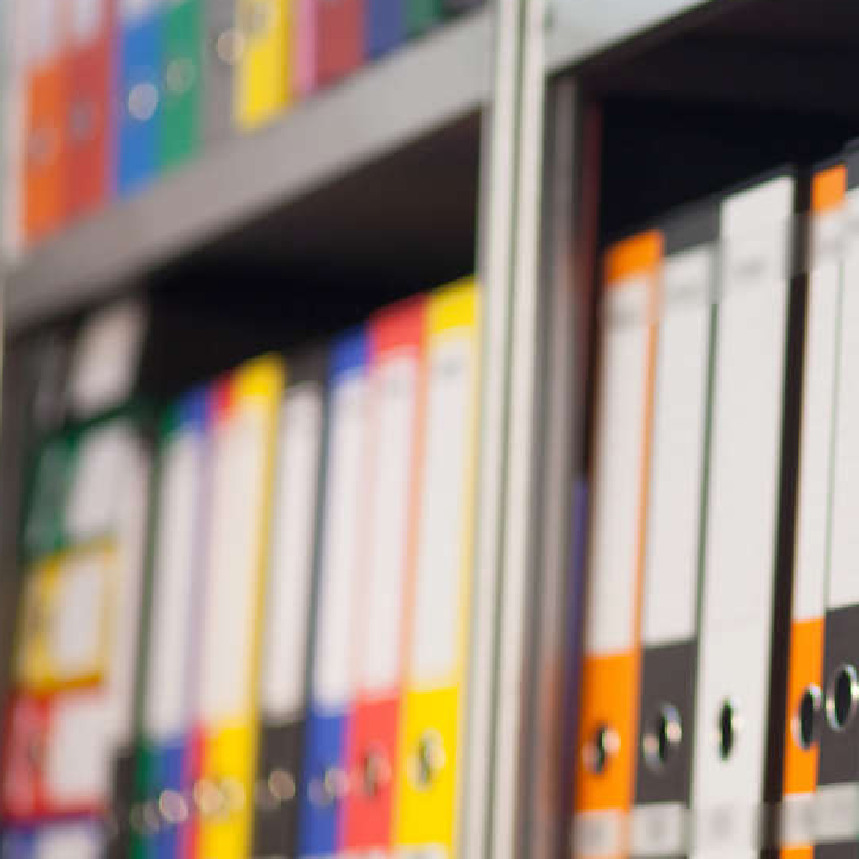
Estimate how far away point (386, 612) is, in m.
2.457
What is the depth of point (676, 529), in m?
2.202
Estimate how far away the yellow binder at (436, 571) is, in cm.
239.4
